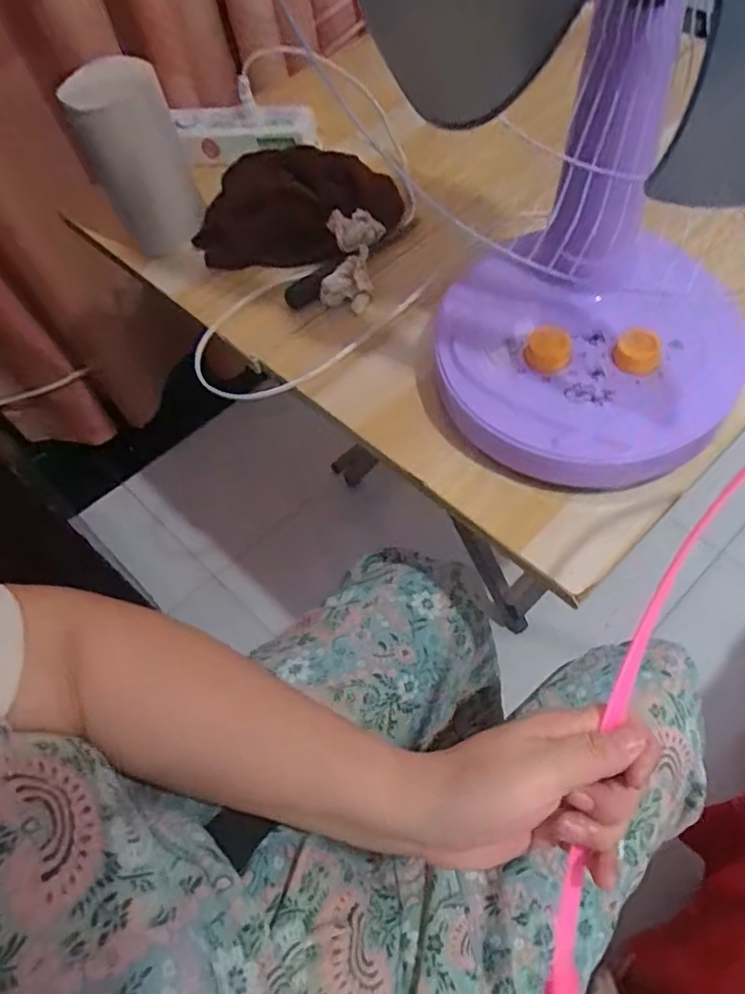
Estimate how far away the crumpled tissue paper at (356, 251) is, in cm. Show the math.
Edge pixels: (358, 209), (338, 307)
Physical size ≈ 8.9 cm
Size in the image = √((358 − 338)² + (307 − 209)²) = 100 px
Focal length ≈ 620 px
Depth = focal length × physical size ÷ size in the image = 620 × 8.9 ÷ 100 = 55.2 cm
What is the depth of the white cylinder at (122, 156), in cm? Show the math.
Edge pixels: (95, 59), (177, 254)
Physical size ≈ 19.2 cm
Size in the image = √((177 − 95)² + (254 − 59)²) = 212 px
Depth = focal length × physical size ÷ size in the image = 620 × 19.2 ÷ 212 = 56.2 cm
